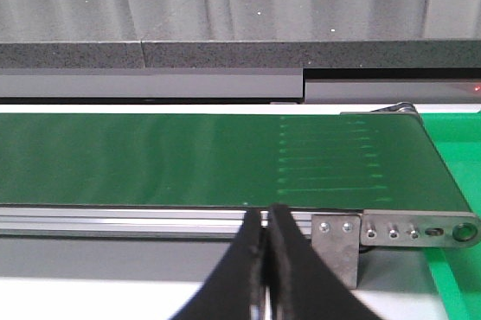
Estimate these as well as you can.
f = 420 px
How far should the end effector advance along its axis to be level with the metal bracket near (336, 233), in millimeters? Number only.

154

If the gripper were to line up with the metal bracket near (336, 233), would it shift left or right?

right

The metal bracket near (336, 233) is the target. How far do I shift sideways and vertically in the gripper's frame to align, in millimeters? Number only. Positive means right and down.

(47, 105)

